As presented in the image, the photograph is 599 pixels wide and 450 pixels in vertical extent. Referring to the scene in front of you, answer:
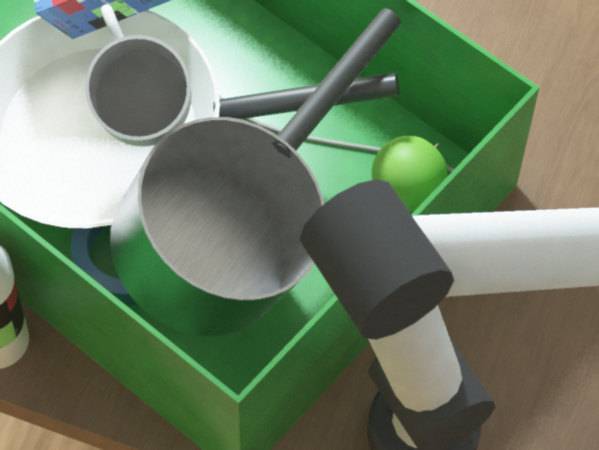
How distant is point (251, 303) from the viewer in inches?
61.47

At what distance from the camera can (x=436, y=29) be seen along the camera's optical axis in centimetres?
167.8

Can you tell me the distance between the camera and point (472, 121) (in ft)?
5.736

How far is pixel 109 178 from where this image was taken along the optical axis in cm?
173.8

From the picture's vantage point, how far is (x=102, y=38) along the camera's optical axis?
1.795 metres

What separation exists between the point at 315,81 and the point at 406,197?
0.196 m

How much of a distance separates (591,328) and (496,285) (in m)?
0.412

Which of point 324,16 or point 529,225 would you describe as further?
point 324,16

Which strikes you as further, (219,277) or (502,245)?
(219,277)

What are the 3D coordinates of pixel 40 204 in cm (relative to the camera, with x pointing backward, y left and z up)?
(-173.0, 24.1, 1.9)

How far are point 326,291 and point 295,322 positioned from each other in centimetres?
4.3

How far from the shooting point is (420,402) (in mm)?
1508

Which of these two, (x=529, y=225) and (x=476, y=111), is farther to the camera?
(x=476, y=111)

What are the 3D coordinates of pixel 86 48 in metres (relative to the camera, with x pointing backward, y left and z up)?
(-1.800, 0.206, 0.171)

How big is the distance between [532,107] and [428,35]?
0.392ft

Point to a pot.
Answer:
(227, 210)

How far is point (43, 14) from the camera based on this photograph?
1.705 m

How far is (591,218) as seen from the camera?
1.367 meters
